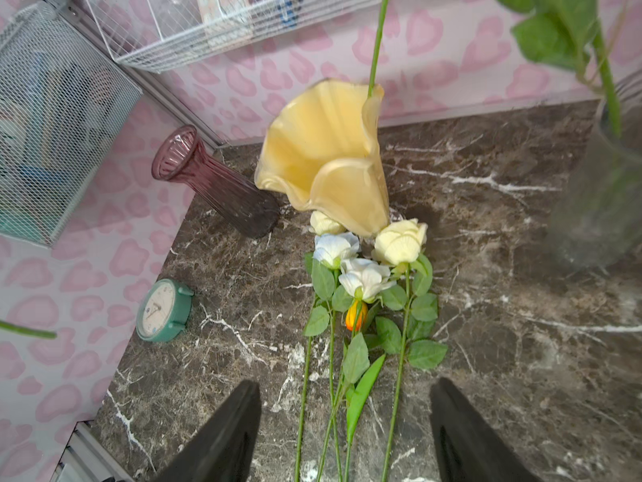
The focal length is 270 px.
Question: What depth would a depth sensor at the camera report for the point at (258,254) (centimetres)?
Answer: Estimated at 57.8 cm.

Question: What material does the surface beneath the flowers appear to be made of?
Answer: The surface appears to be made of dark brown marble or a marble-patterned material.

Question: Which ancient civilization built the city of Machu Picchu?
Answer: Machu Picchu was built by the Inca civilization.

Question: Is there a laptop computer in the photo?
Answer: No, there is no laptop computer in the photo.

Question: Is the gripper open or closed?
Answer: The gripper is open.

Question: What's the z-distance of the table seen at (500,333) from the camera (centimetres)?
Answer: That's 32.0 cm.

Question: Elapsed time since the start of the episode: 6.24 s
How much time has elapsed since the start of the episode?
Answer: 6.24 seconds

